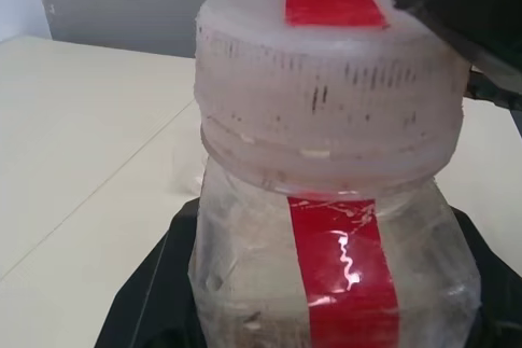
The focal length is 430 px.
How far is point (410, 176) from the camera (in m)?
0.060
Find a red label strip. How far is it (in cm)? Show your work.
Location: (342, 302)
Edge pixels: (309, 312), (398, 301)
Size in pixels = √((398 − 309)² + (312 − 301)²) = 90 px
Real size ≈ 1.2 cm
Distance = focal length × real size / size in pixels = 430 × 1.2 / 90 = 5.7 cm
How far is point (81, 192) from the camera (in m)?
0.369
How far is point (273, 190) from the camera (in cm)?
6.0
